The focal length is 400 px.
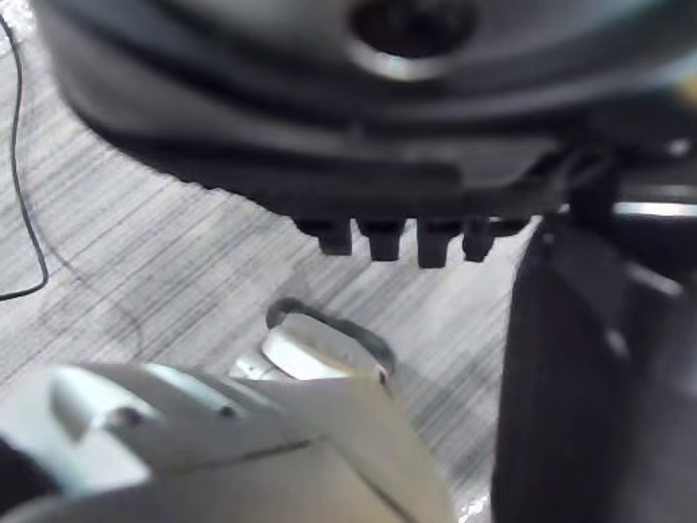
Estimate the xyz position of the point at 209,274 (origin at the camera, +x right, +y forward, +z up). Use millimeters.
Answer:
(-197, 608, -20)

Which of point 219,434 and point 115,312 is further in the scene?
point 115,312

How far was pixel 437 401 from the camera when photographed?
601 millimetres

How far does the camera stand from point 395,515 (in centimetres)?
12.6

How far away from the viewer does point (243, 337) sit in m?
0.599

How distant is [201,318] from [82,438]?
54.0 cm

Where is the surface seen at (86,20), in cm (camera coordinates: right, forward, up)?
(-2.5, 4.3, 2.3)

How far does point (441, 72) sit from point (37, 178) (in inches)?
28.43

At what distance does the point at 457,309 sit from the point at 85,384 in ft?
1.801

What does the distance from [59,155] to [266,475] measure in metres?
0.666

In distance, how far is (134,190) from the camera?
24.07 inches

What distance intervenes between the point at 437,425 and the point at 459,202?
0.605m

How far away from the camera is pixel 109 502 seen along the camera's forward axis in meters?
0.067

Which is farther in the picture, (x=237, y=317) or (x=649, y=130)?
(x=237, y=317)

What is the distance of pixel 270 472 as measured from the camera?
98mm

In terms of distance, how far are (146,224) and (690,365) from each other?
0.659 m

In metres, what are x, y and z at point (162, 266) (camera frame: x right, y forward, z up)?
(-0.260, 0.609, -0.008)

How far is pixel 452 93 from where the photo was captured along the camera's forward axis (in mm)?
43

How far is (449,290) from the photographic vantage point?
60.7cm

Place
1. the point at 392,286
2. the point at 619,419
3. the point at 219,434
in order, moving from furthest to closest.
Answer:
the point at 392,286 > the point at 219,434 > the point at 619,419

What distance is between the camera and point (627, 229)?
42 mm

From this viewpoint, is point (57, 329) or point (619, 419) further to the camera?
point (57, 329)

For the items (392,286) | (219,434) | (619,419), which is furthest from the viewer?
(392,286)
